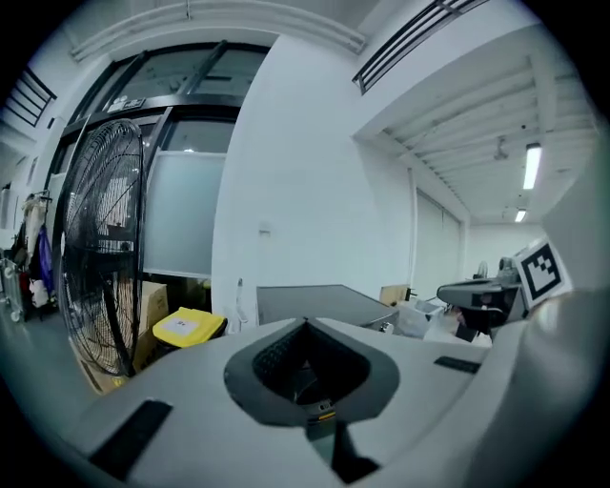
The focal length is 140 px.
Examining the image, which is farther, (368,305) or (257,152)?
(257,152)

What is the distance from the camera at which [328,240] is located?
1288 millimetres

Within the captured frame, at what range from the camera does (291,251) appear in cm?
116.9

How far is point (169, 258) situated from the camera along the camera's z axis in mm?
1121

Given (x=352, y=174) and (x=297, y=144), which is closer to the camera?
(x=297, y=144)

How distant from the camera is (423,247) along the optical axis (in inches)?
86.31

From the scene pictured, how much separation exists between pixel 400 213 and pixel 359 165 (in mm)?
861

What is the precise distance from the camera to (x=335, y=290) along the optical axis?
2.934ft

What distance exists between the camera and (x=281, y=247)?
1.14 m

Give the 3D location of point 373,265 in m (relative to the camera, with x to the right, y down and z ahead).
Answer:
(0.773, 0.214, 1.502)

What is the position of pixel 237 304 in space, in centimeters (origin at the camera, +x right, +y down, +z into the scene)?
(-29.2, 26.0, 58.5)

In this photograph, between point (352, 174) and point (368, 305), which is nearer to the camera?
point (368, 305)

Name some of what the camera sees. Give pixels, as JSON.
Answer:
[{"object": "floor fan", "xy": [100, 256]}]

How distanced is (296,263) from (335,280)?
420 millimetres

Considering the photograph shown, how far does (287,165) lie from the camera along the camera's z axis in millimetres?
1132

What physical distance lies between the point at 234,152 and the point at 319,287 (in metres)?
1.22

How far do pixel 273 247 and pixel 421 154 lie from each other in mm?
2634

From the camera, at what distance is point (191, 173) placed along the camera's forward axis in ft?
3.79
